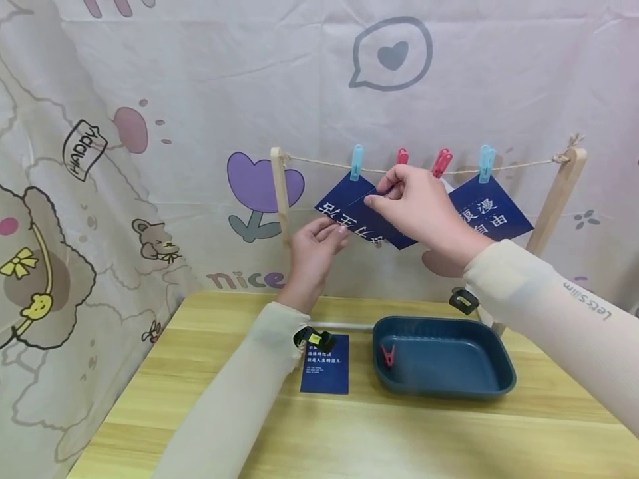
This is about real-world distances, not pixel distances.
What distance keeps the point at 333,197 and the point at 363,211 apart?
58mm

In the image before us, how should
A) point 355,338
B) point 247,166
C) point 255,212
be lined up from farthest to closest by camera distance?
1. point 355,338
2. point 255,212
3. point 247,166

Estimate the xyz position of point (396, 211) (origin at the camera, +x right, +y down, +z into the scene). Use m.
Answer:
(0.094, -0.038, 0.376)

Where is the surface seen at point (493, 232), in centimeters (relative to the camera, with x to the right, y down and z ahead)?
(28.1, -1.3, 49.9)

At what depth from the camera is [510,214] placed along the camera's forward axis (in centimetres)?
47.2

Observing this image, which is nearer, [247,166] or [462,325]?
[247,166]

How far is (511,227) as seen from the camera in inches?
19.19

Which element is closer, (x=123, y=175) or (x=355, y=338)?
(x=123, y=175)

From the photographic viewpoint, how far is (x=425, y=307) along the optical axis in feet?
2.38

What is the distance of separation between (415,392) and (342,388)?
13.3cm

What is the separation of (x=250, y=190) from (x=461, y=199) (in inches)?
14.42

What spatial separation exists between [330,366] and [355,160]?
45.6 cm

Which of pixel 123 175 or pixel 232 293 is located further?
pixel 232 293

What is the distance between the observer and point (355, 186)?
478 mm

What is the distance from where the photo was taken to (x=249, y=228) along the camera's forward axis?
654 millimetres

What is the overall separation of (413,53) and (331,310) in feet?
1.93

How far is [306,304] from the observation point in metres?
0.44

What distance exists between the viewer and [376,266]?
71.0cm

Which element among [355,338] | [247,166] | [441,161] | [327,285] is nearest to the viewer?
[441,161]

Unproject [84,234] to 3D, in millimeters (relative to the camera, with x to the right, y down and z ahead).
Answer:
(-393, -9, 517)

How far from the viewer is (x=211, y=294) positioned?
80.3 cm

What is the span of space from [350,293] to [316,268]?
0.36 meters

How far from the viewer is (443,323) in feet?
2.27
